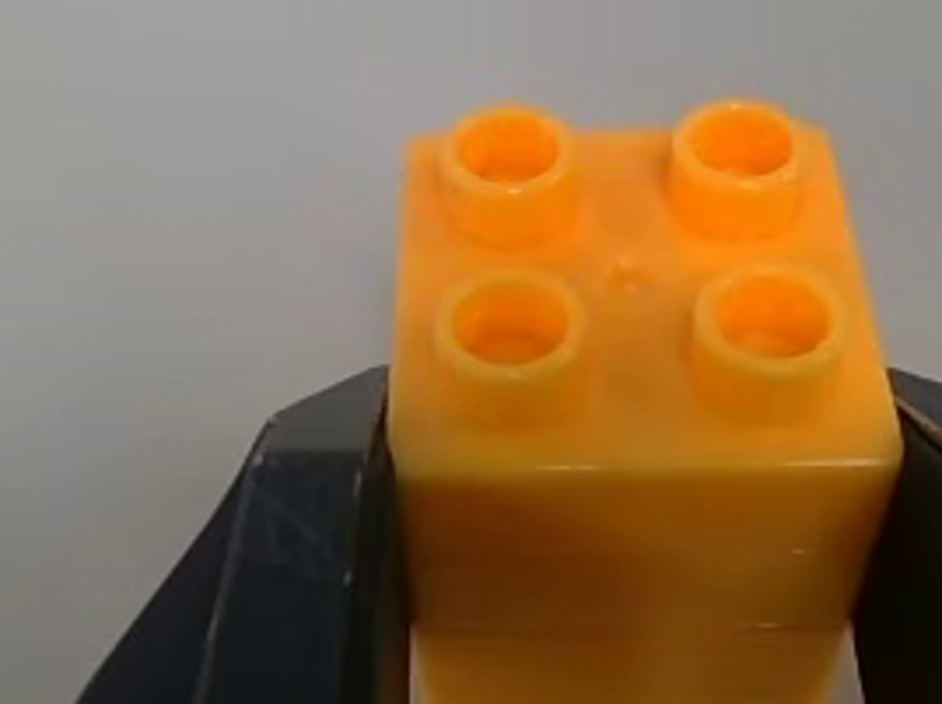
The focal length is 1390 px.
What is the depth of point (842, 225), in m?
0.09
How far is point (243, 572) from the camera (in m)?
0.07
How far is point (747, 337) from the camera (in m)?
0.09
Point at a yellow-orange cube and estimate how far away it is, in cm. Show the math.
Pixel: (642, 418)
Endpoints: (390, 428), (894, 419)
Size in pixels = sqrt((894 - 390)**2 + (428 - 419)**2) = 504 px
Real size ~ 3.0 cm
Distance from the camera = focal length * real size / size in pixels = 1390 * 3.0 / 504 = 8.3 cm
